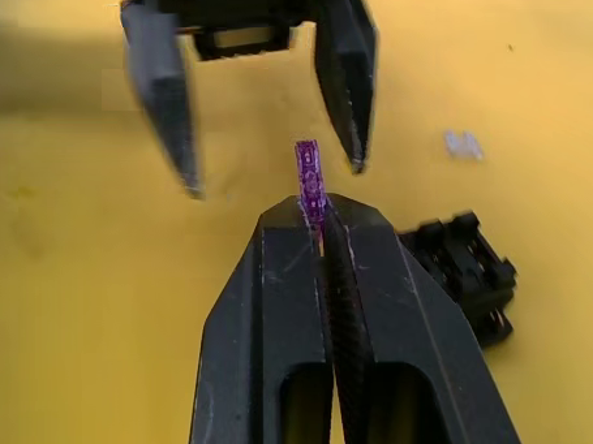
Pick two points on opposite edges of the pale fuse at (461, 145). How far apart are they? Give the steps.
True span ≈ 2.0 cm
Edge pixels: (445, 144), (481, 147)
Span in pixels = √((481 - 445)² + (147 - 144)²) = 36 px
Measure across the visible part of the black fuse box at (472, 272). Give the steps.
True span ≈ 4.6 cm
Edge pixels: (433, 221), (506, 316)
Span in pixels = √((506 - 433)² + (316 - 221)²) = 120 px
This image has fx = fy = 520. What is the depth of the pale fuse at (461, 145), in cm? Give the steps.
Depth = focal length × true span / span in pixels = 520 × 2.0 / 36 = 28.9 cm
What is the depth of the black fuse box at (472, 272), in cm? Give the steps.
Depth = focal length × true span / span in pixels = 520 × 4.6 / 120 = 19.9 cm
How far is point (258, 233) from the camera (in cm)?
8.0
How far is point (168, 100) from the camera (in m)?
0.145
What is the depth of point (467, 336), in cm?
6.4
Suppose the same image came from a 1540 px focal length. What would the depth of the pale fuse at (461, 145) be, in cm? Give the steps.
Depth = focal length × true span / span in pixels = 1540 × 2.0 / 36 = 85.6 cm
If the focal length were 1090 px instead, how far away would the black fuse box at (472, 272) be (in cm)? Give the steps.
Depth = focal length × true span / span in pixels = 1090 × 4.6 / 120 = 41.8 cm
